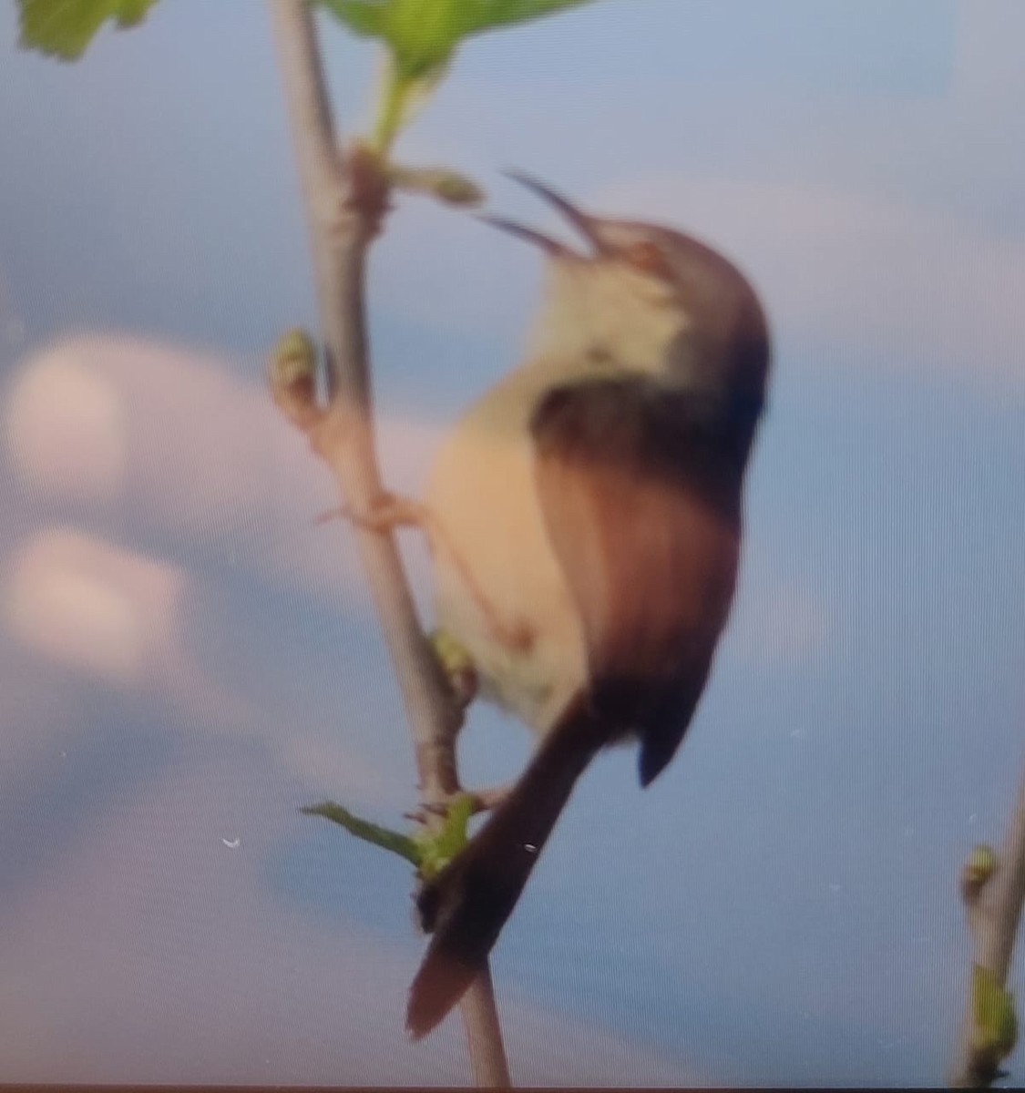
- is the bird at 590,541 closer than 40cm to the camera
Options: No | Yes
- Yes
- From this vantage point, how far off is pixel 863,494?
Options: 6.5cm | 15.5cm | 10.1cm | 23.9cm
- 23.9cm
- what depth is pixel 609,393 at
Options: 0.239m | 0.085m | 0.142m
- 0.239m
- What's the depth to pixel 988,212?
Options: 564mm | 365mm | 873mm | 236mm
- 236mm
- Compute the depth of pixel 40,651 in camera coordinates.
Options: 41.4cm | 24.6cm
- 24.6cm
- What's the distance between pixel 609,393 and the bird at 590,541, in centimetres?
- 1.8cm.
